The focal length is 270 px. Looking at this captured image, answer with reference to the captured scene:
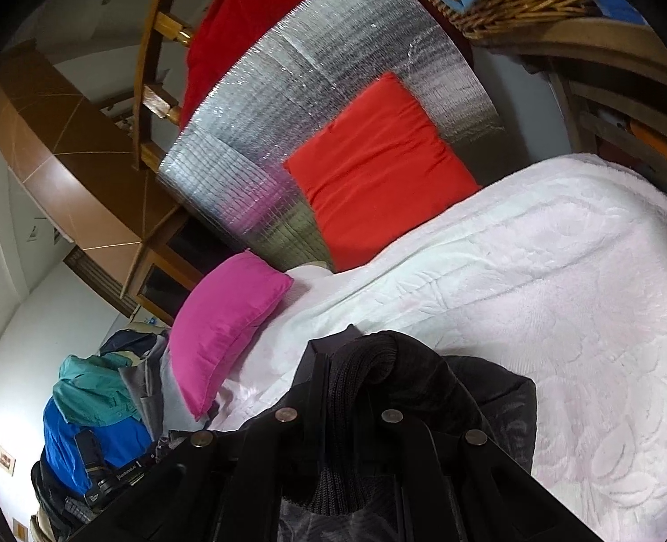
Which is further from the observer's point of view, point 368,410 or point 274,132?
point 274,132

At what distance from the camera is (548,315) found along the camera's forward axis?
0.231 m

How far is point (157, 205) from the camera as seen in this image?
32.90 inches

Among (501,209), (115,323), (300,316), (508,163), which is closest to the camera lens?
(501,209)

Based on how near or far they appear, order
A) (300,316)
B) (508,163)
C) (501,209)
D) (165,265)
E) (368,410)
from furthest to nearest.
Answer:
(165,265) > (508,163) > (300,316) > (501,209) > (368,410)

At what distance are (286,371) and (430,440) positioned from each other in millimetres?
498

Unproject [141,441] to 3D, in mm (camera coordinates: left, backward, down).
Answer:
(593, -573, 513)

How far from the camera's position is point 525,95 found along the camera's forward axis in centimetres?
49.1

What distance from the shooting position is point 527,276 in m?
0.282

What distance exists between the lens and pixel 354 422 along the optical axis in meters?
0.082

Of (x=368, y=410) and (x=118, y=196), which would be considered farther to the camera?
(x=118, y=196)

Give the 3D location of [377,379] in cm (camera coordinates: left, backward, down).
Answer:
(-1.9, -11.2, 4.6)

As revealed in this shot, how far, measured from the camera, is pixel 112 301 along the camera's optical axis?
10.226ft

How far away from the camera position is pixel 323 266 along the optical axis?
675mm

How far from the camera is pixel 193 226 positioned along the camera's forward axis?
917mm

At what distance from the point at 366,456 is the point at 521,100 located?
2.753ft

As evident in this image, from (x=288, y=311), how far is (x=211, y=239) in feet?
1.886

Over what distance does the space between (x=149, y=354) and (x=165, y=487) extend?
892 millimetres

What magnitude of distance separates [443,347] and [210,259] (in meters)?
0.859

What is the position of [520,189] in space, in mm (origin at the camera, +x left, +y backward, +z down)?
(-321, -384, -147)

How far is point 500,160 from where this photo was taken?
2.116ft

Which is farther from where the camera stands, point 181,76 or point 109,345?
point 109,345

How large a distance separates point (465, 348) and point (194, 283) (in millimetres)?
842
